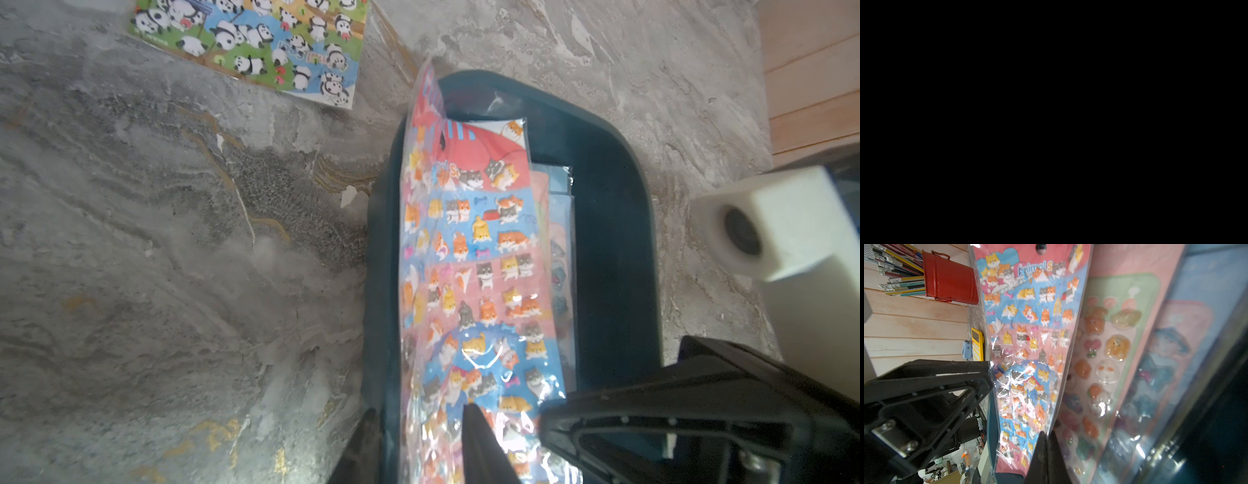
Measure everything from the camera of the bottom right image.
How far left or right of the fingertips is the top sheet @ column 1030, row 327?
0.6 in left
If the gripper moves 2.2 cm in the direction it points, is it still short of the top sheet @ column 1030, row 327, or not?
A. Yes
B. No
A. Yes
